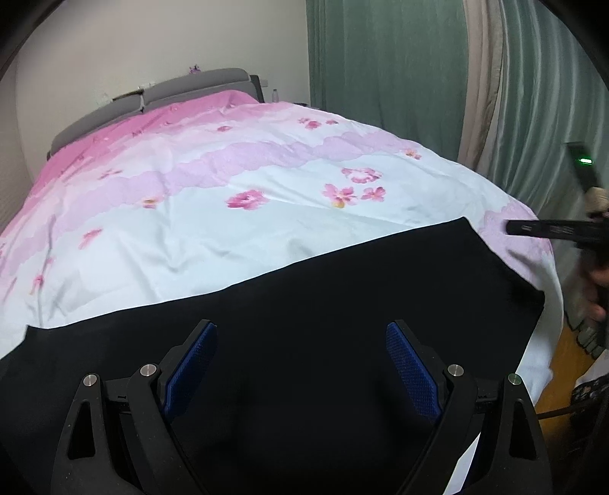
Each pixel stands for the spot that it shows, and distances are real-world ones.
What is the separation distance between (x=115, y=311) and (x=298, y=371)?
0.190m

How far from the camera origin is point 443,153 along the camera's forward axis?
1.118 meters

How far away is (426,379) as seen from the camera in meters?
0.068

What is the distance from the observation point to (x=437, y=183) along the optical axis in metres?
0.348

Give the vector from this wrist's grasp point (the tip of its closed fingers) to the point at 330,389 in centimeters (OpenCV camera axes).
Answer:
(1.8, 5.2, 0.9)

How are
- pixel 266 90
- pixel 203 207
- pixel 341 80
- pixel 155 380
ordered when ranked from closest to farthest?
pixel 155 380 → pixel 203 207 → pixel 341 80 → pixel 266 90

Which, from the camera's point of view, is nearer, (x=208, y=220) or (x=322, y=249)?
(x=322, y=249)

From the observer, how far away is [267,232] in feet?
0.845

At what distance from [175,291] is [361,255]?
192 mm

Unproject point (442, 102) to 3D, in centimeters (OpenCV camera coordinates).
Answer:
(79.4, -89.6, 93.5)

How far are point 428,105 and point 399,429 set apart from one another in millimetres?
1541

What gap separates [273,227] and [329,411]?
19.9 cm

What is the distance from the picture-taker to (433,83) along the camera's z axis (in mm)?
913

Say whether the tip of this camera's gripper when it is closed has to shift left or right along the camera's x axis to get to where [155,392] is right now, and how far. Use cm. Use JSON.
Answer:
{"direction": "left", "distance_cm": 5.2}

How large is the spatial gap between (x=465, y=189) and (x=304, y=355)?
0.394 meters

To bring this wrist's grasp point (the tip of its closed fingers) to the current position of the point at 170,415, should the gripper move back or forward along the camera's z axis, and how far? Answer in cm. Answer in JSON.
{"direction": "back", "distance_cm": 7.5}

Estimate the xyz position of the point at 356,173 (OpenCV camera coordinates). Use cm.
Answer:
(9.2, -14.9, 37.9)

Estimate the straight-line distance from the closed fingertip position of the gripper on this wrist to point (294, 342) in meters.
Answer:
0.044

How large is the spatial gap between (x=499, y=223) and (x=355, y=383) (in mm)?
350

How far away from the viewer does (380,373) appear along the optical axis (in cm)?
14.6

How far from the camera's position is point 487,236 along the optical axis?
0.269 metres

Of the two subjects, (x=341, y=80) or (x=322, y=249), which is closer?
(x=322, y=249)

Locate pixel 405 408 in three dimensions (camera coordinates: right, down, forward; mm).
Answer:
(69, 101, 126)

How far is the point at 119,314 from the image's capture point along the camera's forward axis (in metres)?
0.174

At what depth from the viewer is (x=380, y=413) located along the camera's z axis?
4.92 inches

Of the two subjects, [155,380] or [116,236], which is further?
[116,236]

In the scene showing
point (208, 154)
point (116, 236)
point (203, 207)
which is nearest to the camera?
point (116, 236)
